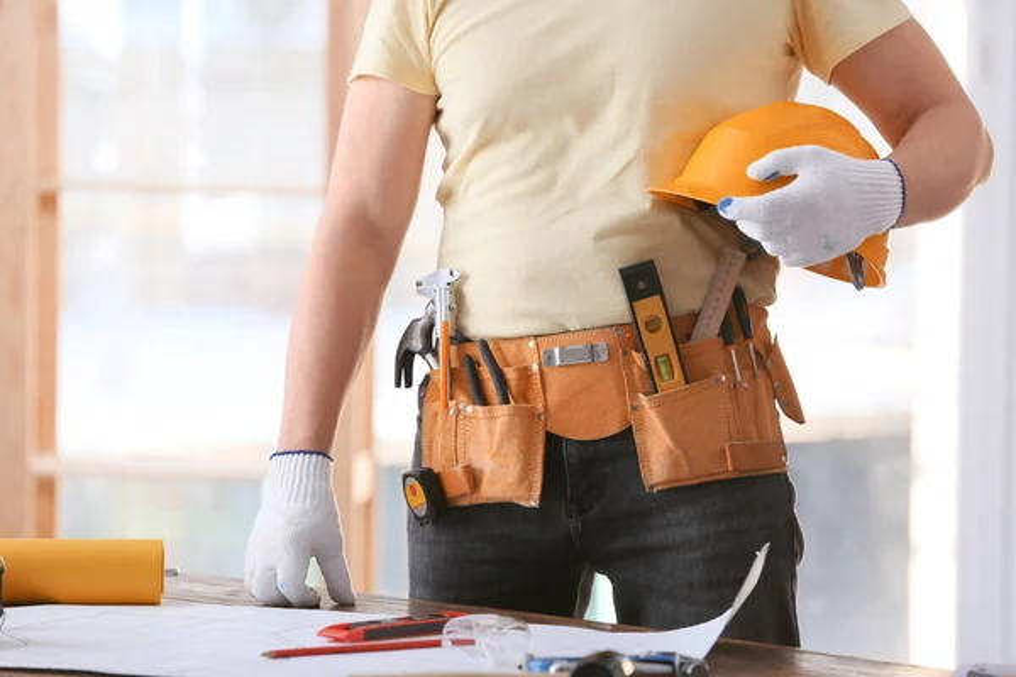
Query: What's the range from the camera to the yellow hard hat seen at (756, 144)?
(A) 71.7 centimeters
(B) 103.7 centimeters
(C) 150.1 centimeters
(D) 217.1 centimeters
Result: D
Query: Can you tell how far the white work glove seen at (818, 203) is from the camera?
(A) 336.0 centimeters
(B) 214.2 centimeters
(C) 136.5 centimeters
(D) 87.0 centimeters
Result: B
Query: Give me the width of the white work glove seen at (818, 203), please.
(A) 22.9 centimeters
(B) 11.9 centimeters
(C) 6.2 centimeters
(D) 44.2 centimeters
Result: B
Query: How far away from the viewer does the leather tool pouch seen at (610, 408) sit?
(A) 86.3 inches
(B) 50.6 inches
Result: A
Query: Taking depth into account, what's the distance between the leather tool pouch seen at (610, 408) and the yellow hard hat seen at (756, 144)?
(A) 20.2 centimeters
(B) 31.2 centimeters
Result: B
